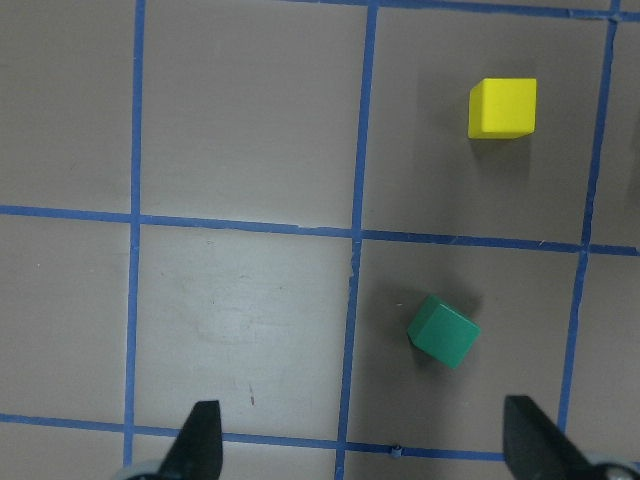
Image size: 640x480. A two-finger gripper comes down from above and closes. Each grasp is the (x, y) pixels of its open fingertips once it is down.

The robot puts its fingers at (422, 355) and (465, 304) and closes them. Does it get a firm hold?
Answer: Yes

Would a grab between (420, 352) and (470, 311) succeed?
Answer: Yes

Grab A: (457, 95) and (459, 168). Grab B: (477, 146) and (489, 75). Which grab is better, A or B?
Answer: B

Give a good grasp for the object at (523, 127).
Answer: [[472, 74], [523, 148]]

